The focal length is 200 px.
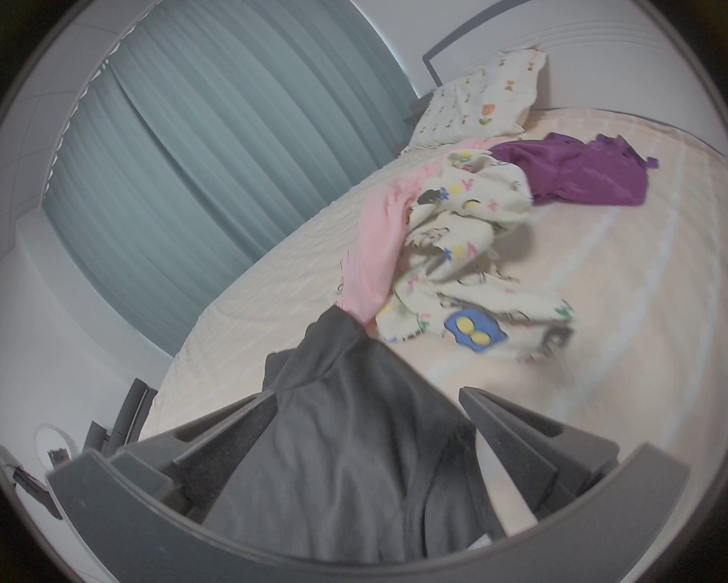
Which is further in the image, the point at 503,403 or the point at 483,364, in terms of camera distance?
the point at 483,364

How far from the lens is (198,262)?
1281 millimetres

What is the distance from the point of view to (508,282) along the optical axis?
13.3cm

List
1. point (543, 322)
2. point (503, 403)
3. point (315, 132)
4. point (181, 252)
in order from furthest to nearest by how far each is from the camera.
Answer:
point (181, 252) > point (315, 132) > point (543, 322) > point (503, 403)

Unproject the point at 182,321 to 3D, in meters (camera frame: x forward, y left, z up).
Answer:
(1.512, 1.766, -0.287)

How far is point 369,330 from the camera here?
216mm

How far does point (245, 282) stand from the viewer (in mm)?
842

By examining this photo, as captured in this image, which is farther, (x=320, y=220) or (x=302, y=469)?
(x=320, y=220)

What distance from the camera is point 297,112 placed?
951 mm

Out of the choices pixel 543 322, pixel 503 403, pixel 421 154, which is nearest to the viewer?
pixel 503 403

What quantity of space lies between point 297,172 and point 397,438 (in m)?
1.44

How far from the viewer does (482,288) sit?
13.8cm

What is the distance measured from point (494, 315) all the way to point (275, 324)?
356mm

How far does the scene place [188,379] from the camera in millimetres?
464

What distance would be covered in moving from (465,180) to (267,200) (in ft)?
4.59

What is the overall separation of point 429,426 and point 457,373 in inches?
1.85

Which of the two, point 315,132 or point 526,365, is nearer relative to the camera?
point 526,365

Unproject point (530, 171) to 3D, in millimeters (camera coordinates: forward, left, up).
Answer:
(171, -197, 142)

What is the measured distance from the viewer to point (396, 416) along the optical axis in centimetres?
13.0

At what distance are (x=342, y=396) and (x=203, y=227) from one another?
1.62 m

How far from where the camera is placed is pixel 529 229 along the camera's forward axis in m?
0.19

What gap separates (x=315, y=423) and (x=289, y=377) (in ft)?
0.22

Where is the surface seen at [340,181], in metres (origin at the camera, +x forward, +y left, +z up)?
(1.256, 0.160, 0.744)
